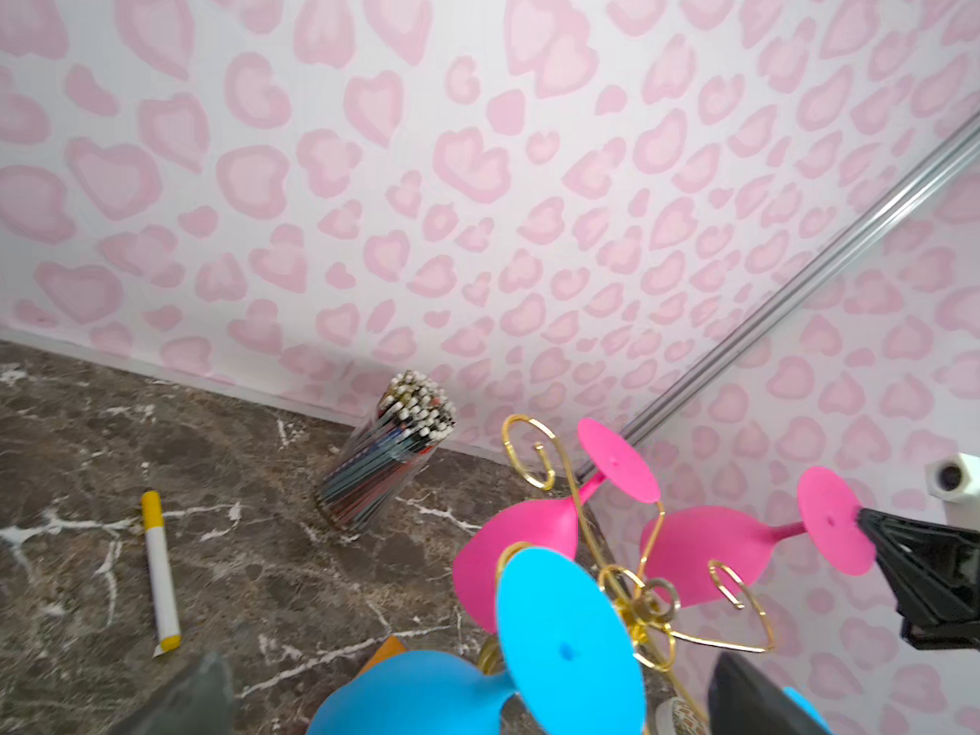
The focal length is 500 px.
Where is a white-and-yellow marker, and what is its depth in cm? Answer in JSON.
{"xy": [164, 595], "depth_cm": 42.8}
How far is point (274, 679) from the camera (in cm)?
45.1
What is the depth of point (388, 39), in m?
0.45
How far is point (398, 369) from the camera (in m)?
0.73
